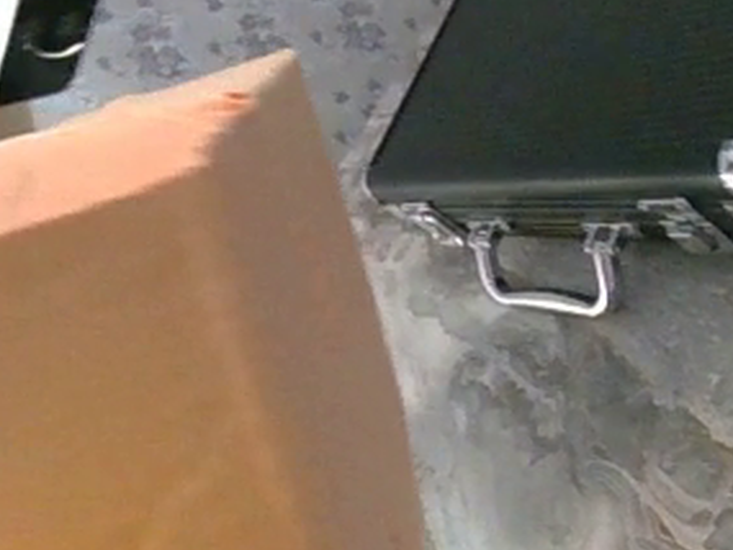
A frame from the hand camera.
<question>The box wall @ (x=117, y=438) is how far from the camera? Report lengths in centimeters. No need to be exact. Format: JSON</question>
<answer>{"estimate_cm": 9}</answer>
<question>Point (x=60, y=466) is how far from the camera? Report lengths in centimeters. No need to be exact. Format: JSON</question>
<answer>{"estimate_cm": 9}</answer>
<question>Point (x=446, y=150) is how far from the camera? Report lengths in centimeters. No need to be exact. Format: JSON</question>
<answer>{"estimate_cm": 54}</answer>
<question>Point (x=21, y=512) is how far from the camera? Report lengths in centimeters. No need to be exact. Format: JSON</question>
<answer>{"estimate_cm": 9}</answer>
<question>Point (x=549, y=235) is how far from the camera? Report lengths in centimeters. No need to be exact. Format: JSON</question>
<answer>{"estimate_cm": 52}</answer>
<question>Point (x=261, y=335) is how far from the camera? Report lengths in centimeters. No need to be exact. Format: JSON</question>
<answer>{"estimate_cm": 9}</answer>
